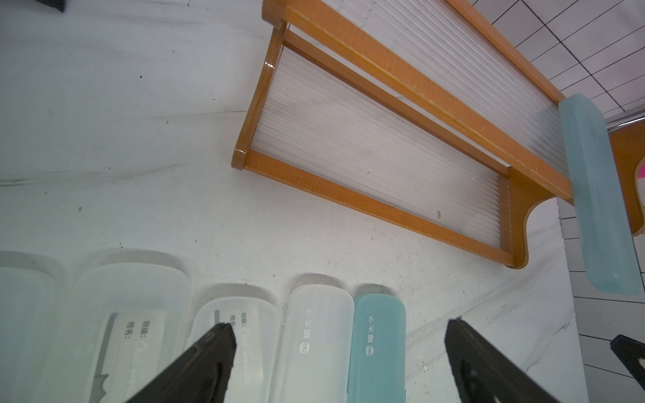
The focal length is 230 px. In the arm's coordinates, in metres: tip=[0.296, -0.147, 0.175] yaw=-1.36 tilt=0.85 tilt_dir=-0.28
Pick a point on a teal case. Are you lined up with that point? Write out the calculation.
Teal case: pixel (377, 358)
Where the gripper would land, going straight down: (258, 292)
Error right in the picture ~ 0.136 m
Error up in the picture ~ -0.072 m
Picture right, in the arm's axes = (cos(yaw), sin(yaw)) = (cos(-1.36), sin(-1.36)) = (0.209, -0.978)
Picture up, in the arm's axes = (-sin(yaw), cos(yaw)) = (0.978, 0.209)
Move = error right * picture right + error up * picture up = 0.136 * (0.209, -0.978) + (-0.072) * (0.978, 0.209) = (-0.042, -0.148) m
Target = tip + move = (0.296, -0.147) + (-0.042, -0.148) = (0.254, -0.295) m
Length of the move = sqrt((-0.042)**2 + (-0.148)**2) = 0.154 m
Lined up (within 0.02 m)? 0.154 >= 0.02, so no
